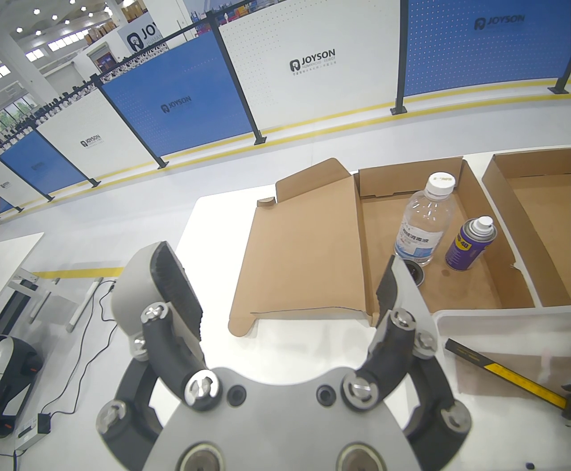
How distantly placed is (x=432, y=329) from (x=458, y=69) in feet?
8.95

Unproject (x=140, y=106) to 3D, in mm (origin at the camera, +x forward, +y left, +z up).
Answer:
(2320, 1602, 1578)

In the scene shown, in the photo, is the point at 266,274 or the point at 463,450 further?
the point at 266,274

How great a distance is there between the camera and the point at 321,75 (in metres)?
1.93

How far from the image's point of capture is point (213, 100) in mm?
2208

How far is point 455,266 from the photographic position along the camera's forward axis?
35.4 centimetres

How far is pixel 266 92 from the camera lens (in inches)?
82.67

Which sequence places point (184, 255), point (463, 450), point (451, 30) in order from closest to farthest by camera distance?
point (463, 450)
point (184, 255)
point (451, 30)

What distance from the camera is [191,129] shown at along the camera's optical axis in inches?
99.04

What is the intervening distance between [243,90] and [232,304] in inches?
93.38

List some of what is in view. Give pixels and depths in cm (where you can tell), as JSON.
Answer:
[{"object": "water bottle", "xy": [425, 222]}, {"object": "spray can", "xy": [468, 245], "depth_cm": 30.6}]

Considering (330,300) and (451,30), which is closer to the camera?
(330,300)

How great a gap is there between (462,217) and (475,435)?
36.4 cm

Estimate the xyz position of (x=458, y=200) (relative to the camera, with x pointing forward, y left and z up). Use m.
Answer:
(0.431, -0.371, 0.094)

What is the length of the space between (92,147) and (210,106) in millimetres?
1984

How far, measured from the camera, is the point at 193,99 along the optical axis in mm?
2216

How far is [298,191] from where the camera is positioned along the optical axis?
21.00 inches

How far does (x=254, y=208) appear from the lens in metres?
0.60
